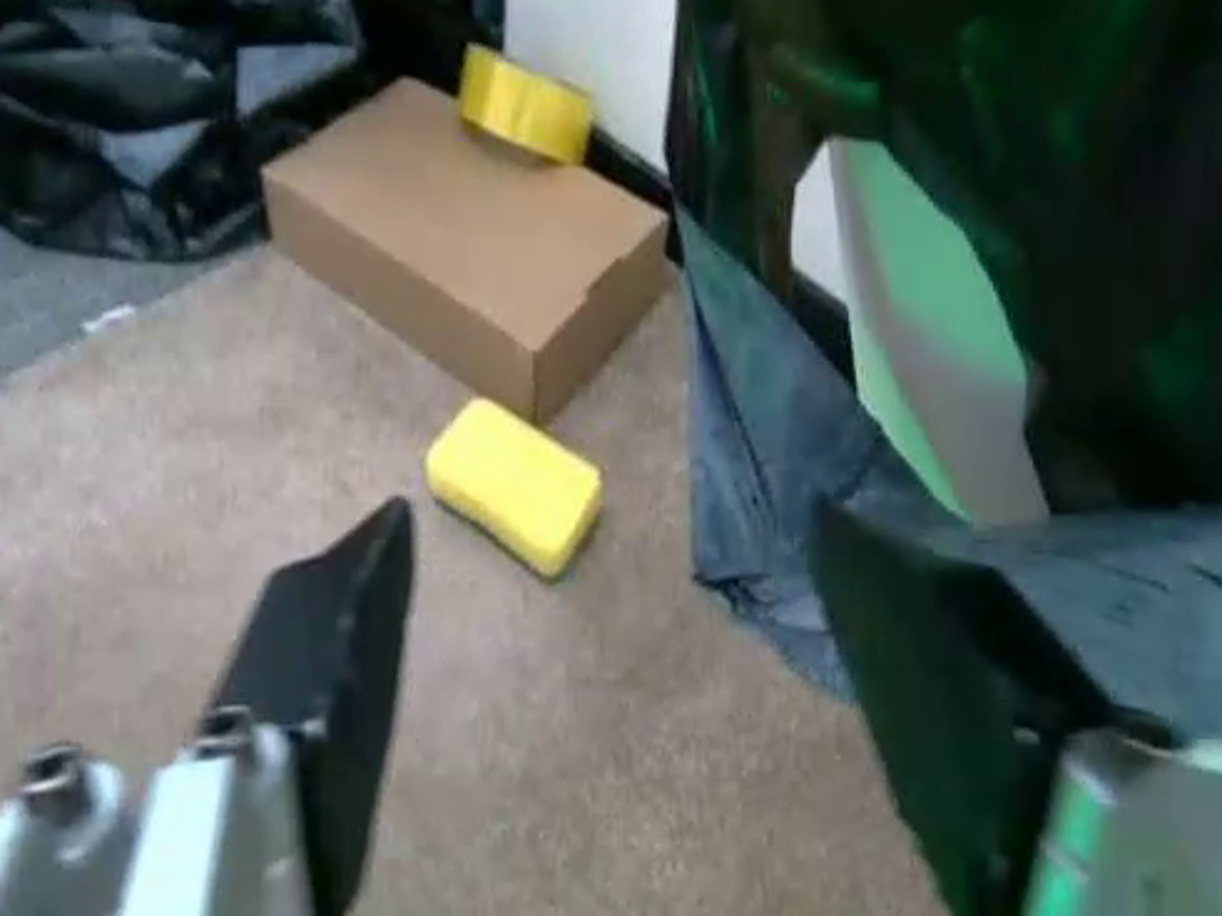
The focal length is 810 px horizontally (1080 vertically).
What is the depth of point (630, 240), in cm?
62.2
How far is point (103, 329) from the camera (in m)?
0.623
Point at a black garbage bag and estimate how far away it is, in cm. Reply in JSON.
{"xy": [100, 93], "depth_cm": 66.1}
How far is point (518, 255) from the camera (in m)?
0.602
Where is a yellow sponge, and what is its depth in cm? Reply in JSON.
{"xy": [494, 466], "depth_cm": 54.2}
